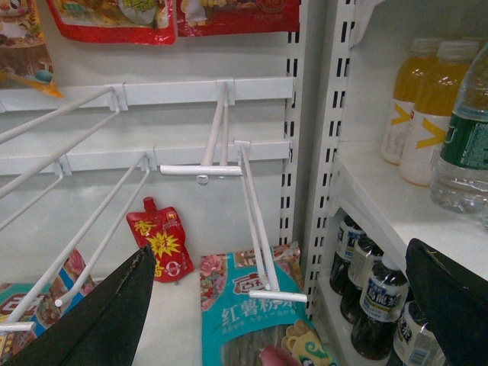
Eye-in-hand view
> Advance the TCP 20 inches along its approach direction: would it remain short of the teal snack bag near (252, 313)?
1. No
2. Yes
1
